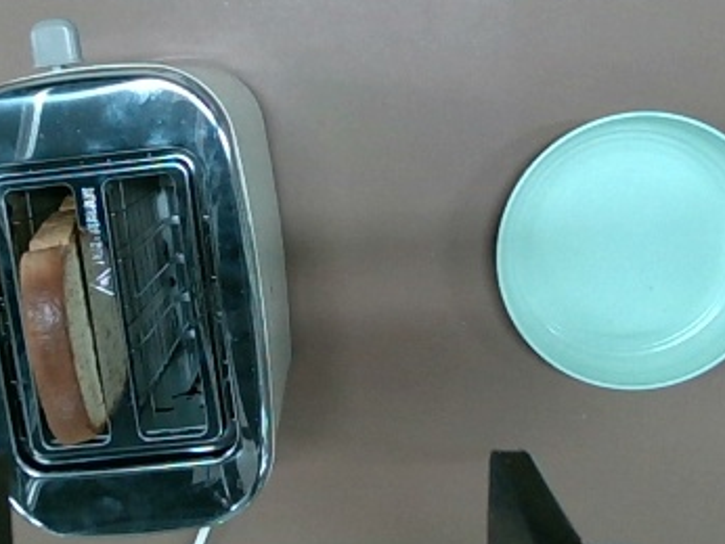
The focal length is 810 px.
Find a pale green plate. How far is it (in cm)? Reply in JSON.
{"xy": [640, 235], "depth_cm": 57.9}
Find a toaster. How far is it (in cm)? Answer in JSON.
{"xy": [145, 153], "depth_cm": 40.4}
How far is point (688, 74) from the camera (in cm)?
57.1
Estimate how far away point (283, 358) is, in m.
0.54
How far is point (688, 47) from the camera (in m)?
0.57
